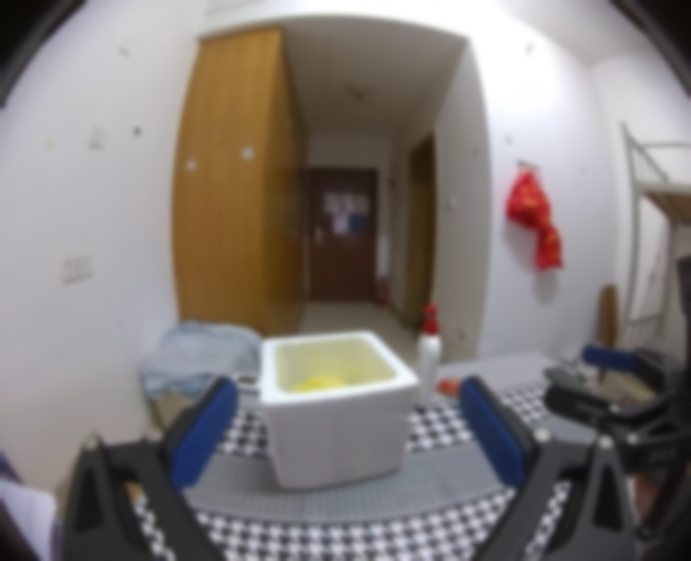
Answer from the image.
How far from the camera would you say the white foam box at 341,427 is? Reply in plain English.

I'd say 10.7 inches.

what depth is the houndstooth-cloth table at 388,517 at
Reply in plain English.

9.7 inches from the camera.

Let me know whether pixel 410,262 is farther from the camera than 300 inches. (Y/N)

N

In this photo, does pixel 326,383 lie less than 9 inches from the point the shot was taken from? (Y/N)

N

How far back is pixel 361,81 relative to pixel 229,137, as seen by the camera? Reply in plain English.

Just about 27.0 inches.

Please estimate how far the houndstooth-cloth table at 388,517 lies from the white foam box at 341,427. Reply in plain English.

Close to 5.6 inches.

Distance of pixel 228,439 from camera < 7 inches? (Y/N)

N

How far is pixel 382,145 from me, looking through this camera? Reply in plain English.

Maybe 139.8 inches.

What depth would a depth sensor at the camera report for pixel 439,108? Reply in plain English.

Somewhere near 68.1 inches.

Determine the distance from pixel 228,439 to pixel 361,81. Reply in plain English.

Looks like 108.7 inches.

